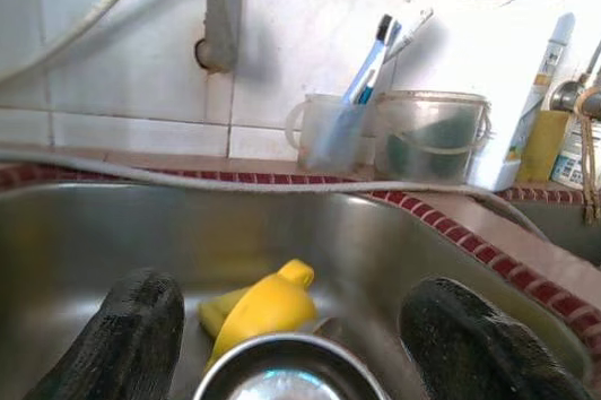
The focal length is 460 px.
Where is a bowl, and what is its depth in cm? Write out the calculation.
Position in the image: (278, 379)
Edges: (196, 390), (367, 369)
Span in pixels = √((367 - 196)² + (390 - 369)²) = 172 px
Real span ≈ 12.8 cm
Distance from the camera = focal length · real span / span in pixels = 460 · 12.8 / 172 = 34.2 cm
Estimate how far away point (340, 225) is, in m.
0.498
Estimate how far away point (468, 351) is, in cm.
7.8
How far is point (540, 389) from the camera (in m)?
0.063
